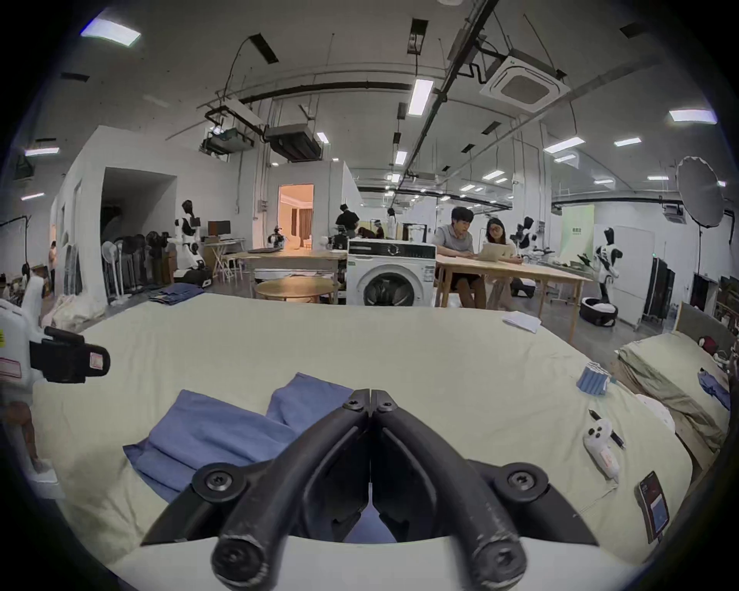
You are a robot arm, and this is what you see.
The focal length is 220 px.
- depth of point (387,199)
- About 25.5 ft
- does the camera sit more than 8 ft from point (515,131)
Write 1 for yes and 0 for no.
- 1
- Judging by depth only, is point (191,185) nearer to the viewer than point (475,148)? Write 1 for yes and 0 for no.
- 1
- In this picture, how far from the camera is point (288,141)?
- About 13.9 ft
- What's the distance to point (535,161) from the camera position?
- About 14.6 ft
